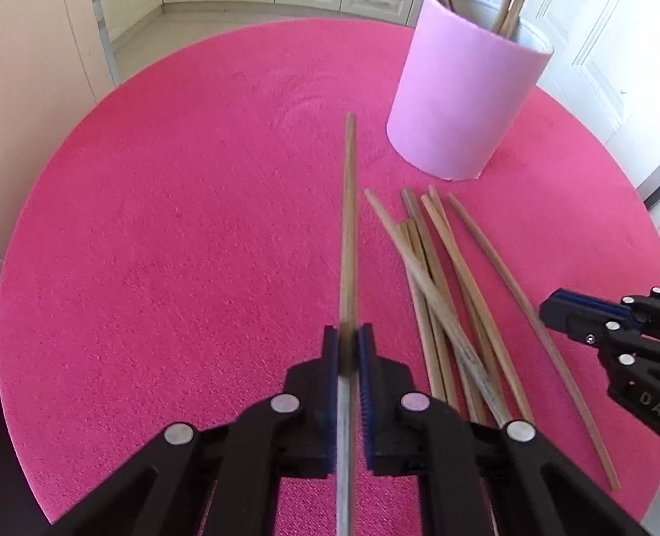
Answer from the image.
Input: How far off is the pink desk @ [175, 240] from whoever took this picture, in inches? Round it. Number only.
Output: 7
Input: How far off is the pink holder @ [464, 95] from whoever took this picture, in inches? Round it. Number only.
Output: 6
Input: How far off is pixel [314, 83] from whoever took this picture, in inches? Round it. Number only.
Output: 10
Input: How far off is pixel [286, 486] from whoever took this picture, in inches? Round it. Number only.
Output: 5
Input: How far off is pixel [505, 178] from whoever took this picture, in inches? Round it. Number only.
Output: 9
